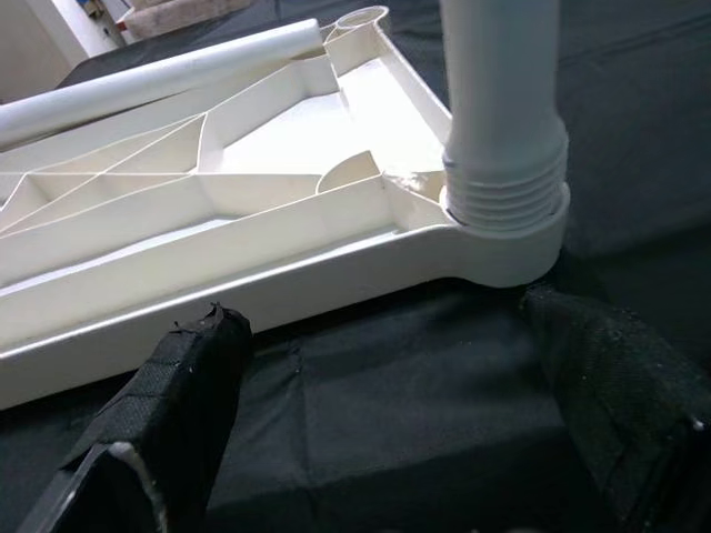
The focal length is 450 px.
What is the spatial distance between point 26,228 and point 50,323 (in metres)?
0.12

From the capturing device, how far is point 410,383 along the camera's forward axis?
0.17m

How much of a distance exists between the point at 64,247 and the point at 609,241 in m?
0.30

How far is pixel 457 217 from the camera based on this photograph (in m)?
0.18

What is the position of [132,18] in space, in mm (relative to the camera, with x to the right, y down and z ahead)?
(-494, -536, 964)

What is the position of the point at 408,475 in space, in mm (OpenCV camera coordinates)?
(15, 67, 144)

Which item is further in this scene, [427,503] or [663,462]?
[427,503]

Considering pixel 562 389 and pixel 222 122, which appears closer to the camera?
pixel 562 389

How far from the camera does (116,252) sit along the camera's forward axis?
0.28 meters

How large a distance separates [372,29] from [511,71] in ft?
1.05

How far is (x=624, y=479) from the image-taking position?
6.9cm

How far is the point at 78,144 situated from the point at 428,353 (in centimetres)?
37.8

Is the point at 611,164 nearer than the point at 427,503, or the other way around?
the point at 427,503

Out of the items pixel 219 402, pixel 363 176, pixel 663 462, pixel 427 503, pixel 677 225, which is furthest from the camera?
pixel 363 176

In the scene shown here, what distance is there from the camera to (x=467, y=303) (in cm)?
18.6

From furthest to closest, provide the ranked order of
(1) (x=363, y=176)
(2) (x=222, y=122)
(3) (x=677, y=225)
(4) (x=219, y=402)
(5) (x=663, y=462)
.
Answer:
(2) (x=222, y=122)
(1) (x=363, y=176)
(3) (x=677, y=225)
(4) (x=219, y=402)
(5) (x=663, y=462)

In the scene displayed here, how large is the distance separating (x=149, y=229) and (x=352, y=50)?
25.1 cm

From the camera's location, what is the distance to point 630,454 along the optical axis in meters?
0.07

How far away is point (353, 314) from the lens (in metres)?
0.20

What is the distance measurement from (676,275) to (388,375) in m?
0.12

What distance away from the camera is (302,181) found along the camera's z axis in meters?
0.23

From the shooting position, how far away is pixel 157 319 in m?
0.17

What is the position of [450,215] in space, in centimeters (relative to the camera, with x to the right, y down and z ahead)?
(3.6, -2.1, 18.3)
